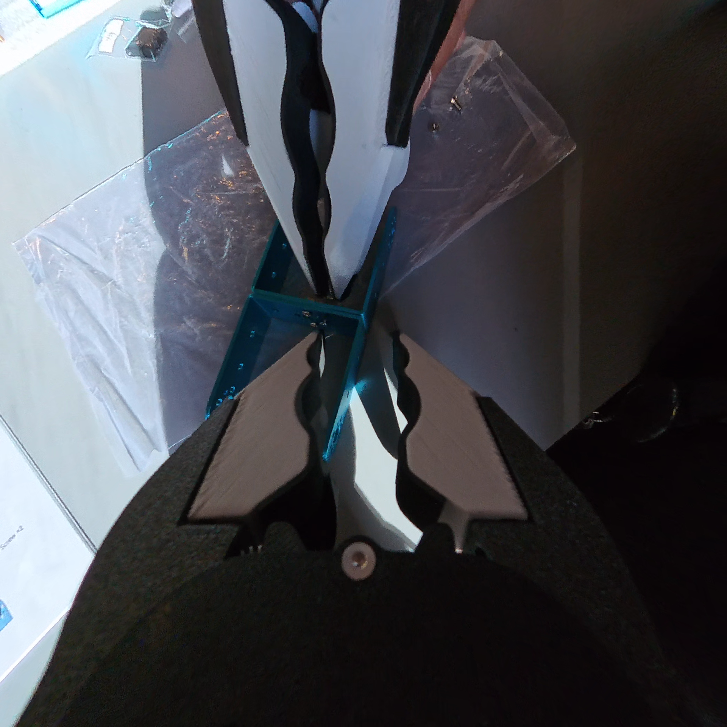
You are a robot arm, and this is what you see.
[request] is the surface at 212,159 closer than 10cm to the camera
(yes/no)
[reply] no
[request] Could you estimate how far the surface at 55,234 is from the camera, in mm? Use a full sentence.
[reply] In this image, the depth of the surface at 55,234 is roughly 192mm.
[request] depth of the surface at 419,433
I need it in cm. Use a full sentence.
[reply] Seen from the camera, the surface at 419,433 lies at a depth of 8.1cm.
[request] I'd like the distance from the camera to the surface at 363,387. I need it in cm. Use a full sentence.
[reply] Looking through the camera, the surface at 363,387 is about 15.3cm away.
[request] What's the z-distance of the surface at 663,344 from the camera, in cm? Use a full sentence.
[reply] The z-distance from the camera to the surface at 663,344 is 14.5cm.
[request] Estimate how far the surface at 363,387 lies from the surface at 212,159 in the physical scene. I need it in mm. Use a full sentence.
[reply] The straight-line distance between the surface at 212,159 and the surface at 363,387 is 178mm.
